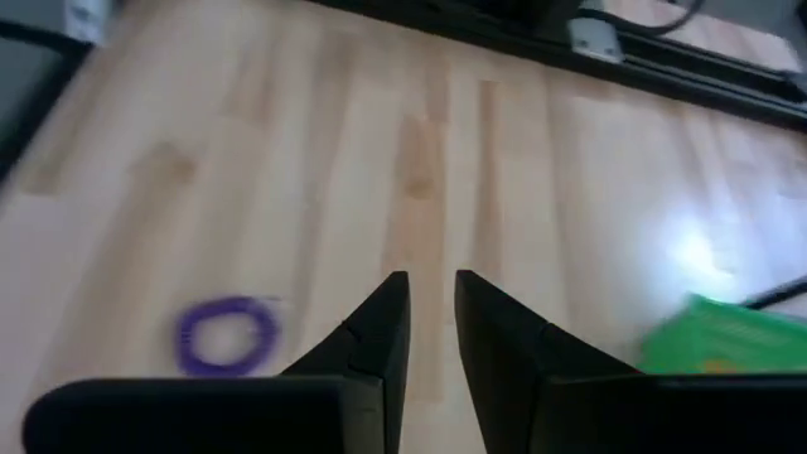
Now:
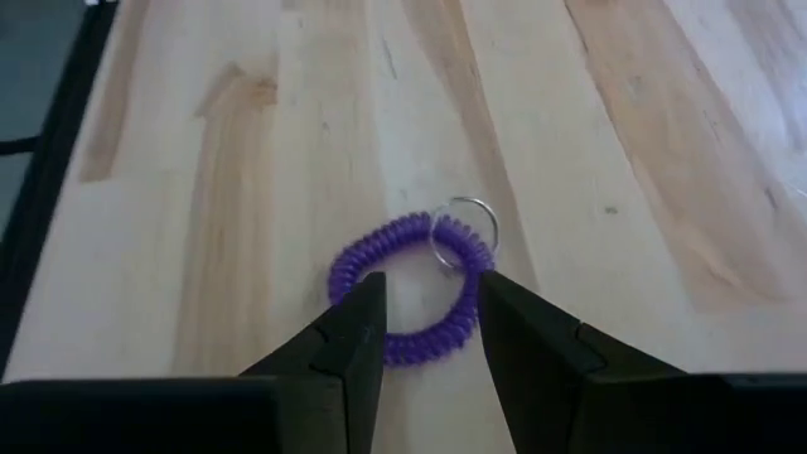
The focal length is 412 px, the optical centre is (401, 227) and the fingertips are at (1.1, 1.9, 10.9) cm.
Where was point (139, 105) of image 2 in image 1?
[86, 145]
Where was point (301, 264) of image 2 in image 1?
[162, 307]
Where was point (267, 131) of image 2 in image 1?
[176, 203]
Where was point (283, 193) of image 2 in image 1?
[170, 253]
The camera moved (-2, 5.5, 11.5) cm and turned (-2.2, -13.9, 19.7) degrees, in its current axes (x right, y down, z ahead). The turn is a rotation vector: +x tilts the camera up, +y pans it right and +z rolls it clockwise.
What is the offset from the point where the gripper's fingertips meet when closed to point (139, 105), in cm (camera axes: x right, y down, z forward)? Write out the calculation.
In image 1: (86, 145)
Lens distortion: small
Corrected for the turn = (86, 145) rotated by (2.2, 13.9, -19.7) degrees = (210, 222)
Disparity in y = 222 − 105 = 117 px
Pixels from centre = 222 − 227 = -5 px
Depth = (focal length × move down − pixels from centre × move ahead) ÷ disparity = (412 × 5.5 − (-5) × 11.5) ÷ 117 = (2266 − (-57.5)) ÷ 117 = 2323.5 ÷ 117 = 19.9 cm
Right of the camera ≈ -12.9 cm
Down from the camera ≈ -6.0 cm
From the fingertips = (right, down, depth) − fingertips = (-12.9, -6.0, 19.9) − (1.1, 1.9, 10.9) = (-14.0, -7.9, 9.0) cm
Would the fingertips close on that exact spot? no
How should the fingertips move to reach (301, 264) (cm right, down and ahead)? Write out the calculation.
In image 1: (162, 307)
Lens distortion: small
Corrected for the turn = (162, 307) rotated by (2.2, 13.9, -19.7) degrees = (314, 337)
Disparity in y = 337 − 264 = 73 px
Pixels from centre = 337 − 227 = 110 px
Depth = (focal length × move down − pixels from centre × move ahead) ÷ disparity = (412 × 5.5 − 110 × 11.5) ÷ 73 = (2266 − 1265) ÷ 73 = 1001 ÷ 73 = 13.7 cm
Right of the camera = (x − centre x) × depth ÷ focal length = (301 − 401) × 13.7 ÷ 412 = -3.3 cm
Down from the camera = (y − centre y) × depth ÷ focal length = (264 − 227) × 13.7 ÷ 412 = 1.2 cm
From the fingertips = (right, down, depth) − fingertips = (-3.3, 1.2, 13.7) − (1.1, 1.9, 10.9) = (-4.4, -0.7, 2.8) cm
Would the fingertips close on that exact spot? no
